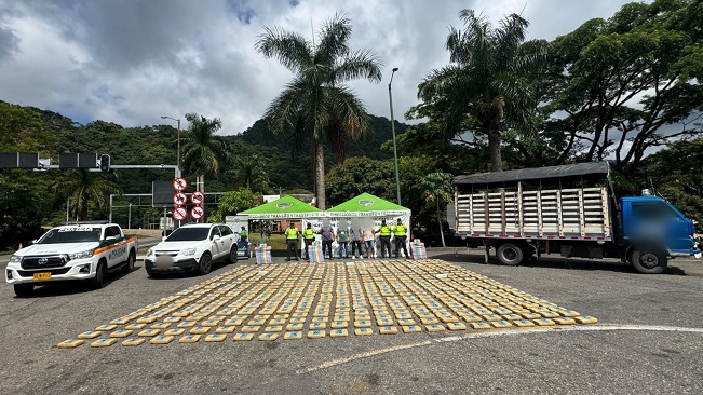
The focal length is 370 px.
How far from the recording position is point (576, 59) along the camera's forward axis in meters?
20.1

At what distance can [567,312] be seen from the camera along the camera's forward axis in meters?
6.23

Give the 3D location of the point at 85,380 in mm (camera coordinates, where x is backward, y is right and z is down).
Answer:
(-4018, -2938, 2023)

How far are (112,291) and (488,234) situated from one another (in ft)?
37.4

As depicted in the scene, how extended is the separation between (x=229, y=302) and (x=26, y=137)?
105 feet

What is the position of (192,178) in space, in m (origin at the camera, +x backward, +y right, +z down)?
(-36.71, -16.01, -1.90)

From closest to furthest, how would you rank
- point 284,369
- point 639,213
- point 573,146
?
point 284,369 → point 639,213 → point 573,146

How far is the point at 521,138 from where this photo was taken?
20410mm

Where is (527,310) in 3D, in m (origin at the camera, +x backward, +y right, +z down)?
(-6.42, 3.09, 1.98)

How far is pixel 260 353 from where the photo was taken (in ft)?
15.5

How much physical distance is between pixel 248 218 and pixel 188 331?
10.4 metres

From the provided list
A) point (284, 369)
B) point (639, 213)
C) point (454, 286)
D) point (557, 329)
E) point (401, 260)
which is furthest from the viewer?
point (401, 260)

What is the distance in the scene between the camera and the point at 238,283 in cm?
990

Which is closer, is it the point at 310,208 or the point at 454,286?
the point at 454,286

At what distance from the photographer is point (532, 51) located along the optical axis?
17.6m

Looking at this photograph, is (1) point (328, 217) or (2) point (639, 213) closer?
(2) point (639, 213)

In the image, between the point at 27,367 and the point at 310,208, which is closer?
the point at 27,367

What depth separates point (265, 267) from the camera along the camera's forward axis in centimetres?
1311

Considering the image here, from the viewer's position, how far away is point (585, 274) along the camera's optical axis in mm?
10443

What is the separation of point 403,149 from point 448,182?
20.5 ft

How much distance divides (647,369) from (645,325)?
6.62ft

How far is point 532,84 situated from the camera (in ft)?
65.8

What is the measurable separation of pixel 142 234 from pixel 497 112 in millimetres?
52768
